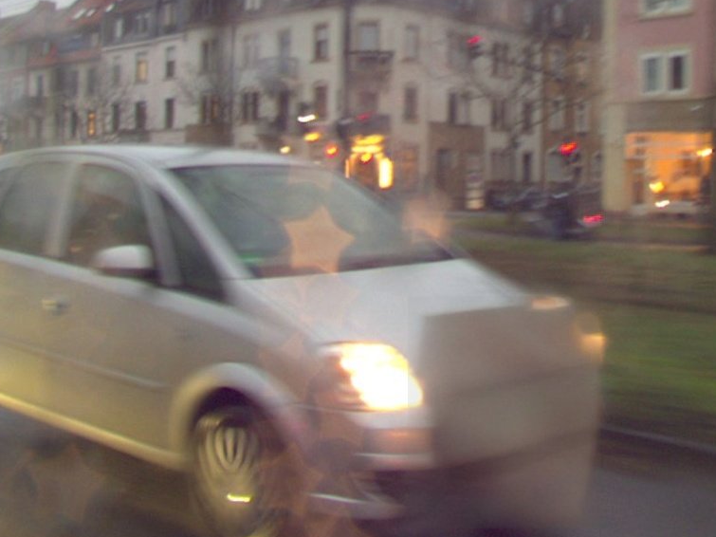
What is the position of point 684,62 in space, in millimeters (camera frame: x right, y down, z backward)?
(13722, -8404, -38822)

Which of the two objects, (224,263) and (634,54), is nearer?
(224,263)

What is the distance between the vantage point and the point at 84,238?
447cm

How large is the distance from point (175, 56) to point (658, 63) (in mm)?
36134

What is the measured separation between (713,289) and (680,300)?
164 centimetres

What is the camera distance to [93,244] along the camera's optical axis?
14.3 ft

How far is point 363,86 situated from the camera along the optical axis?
5342 cm

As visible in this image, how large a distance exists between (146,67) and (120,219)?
6671 cm

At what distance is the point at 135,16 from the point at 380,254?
6978cm

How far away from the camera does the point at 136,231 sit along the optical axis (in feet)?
14.2

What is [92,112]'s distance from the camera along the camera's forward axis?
73.1m

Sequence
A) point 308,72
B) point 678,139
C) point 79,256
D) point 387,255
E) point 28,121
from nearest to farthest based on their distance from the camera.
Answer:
point 79,256
point 387,255
point 678,139
point 308,72
point 28,121

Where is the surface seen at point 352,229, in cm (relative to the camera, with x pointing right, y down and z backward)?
(-3, -21, -516)

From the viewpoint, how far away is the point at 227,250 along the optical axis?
5.55 m

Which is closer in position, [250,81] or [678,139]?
[678,139]

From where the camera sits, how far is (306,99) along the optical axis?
182 feet

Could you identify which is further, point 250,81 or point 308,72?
point 250,81

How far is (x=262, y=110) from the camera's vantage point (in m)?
58.5

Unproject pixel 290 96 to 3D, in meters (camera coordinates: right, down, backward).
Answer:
(-4.02, -10.03, -55.91)

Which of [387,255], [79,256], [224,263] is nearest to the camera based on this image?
[79,256]

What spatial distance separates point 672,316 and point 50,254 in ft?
23.6

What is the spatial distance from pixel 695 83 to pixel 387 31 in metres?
20.1

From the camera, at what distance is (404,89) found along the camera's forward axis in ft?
178
